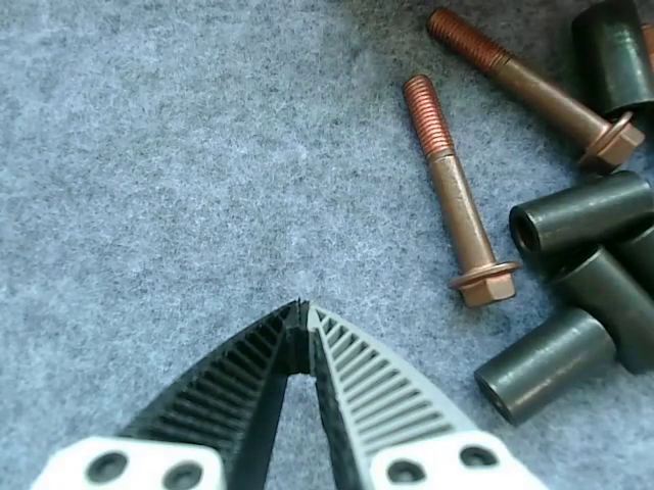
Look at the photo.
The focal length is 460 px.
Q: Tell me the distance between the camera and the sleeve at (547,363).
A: 11.6 cm
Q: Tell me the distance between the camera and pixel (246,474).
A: 8.1 cm
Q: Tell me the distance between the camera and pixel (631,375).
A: 12.8 cm
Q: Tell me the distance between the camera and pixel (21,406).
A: 13.1 cm
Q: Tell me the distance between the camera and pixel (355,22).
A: 14.5 cm
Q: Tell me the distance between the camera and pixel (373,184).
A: 13.8 cm
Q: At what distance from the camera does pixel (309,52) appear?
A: 14.4 cm
